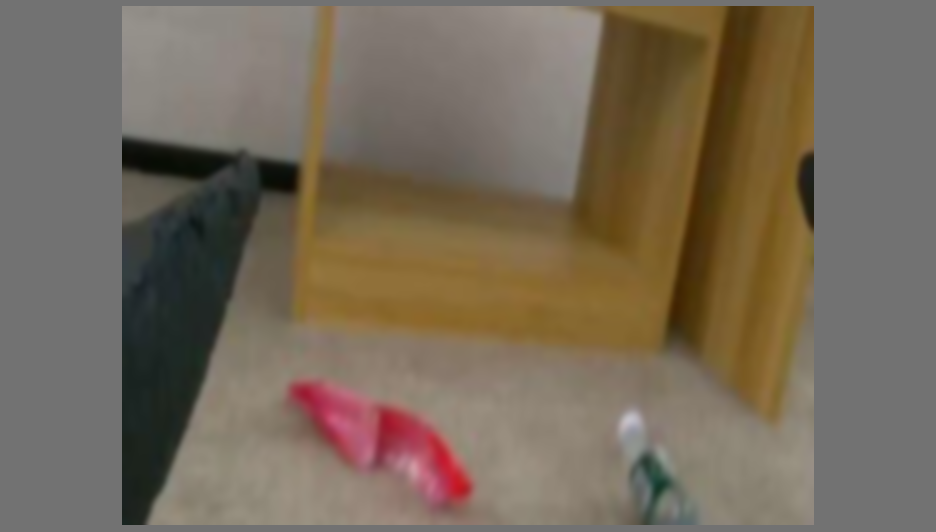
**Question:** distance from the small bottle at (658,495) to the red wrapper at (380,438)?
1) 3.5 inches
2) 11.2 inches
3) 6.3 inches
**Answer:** 2

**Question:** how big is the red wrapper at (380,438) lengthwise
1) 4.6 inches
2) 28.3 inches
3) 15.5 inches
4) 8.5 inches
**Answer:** 4

